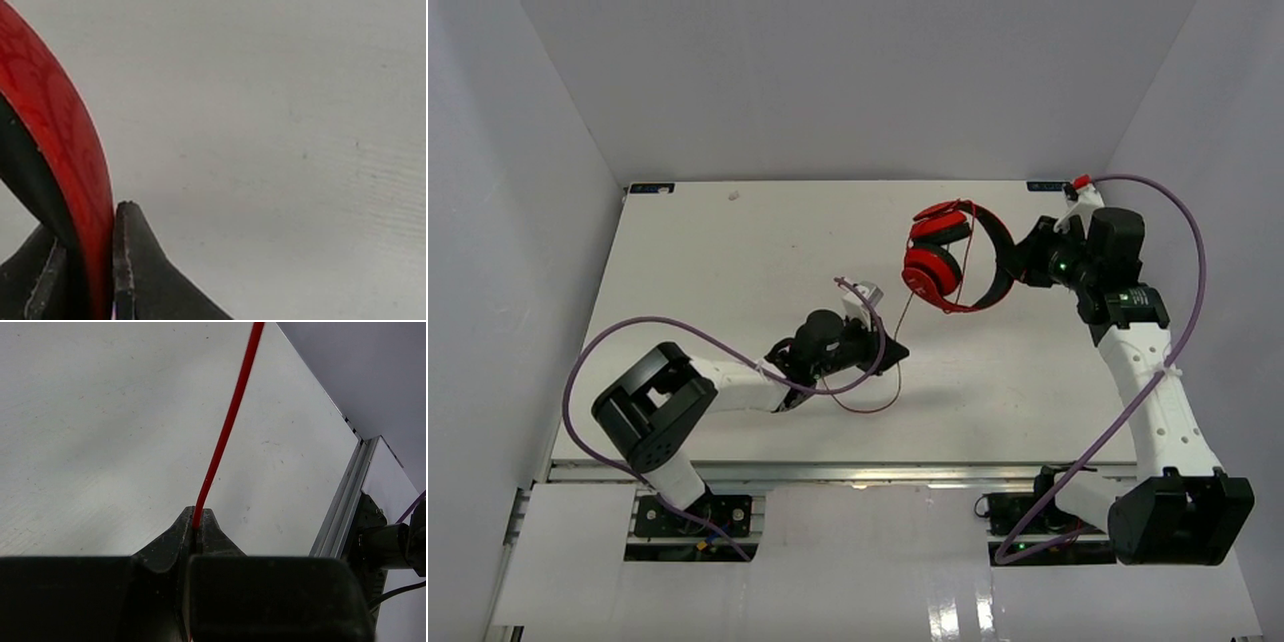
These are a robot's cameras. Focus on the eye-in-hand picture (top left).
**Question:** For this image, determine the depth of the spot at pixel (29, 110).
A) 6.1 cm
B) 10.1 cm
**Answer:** B

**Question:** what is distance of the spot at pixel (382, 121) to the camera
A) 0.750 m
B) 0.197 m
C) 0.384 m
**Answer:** C

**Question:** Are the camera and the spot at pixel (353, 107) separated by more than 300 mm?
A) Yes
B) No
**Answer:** A

